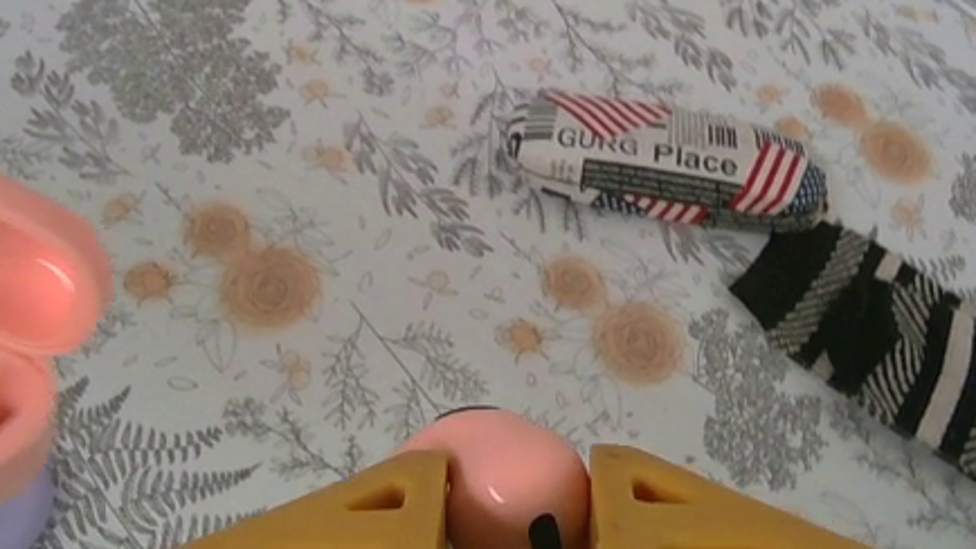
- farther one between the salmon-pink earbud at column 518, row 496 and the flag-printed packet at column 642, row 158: the flag-printed packet
